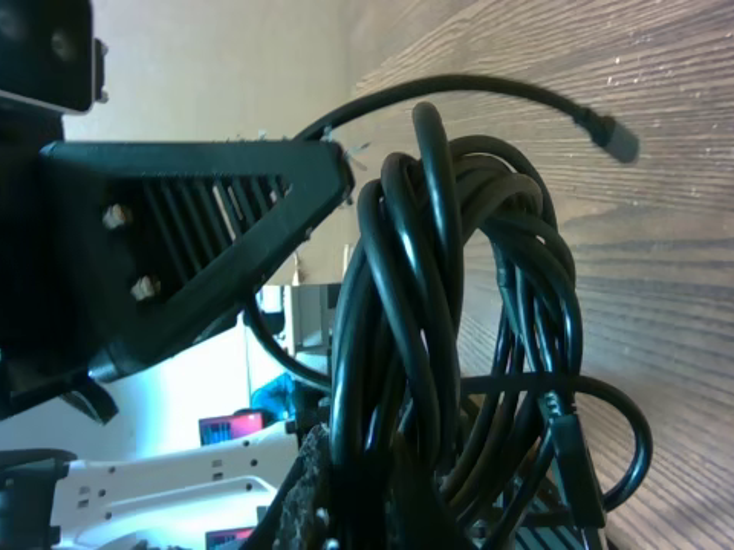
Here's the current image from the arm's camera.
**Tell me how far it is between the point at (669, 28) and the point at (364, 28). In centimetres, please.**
I'd say 62.5 cm.

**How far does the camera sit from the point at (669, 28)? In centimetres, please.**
Looks like 23.5 cm.

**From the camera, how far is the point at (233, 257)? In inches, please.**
The depth is 5.2 in.

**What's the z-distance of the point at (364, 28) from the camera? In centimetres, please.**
The depth is 77.9 cm.

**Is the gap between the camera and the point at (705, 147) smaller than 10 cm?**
no

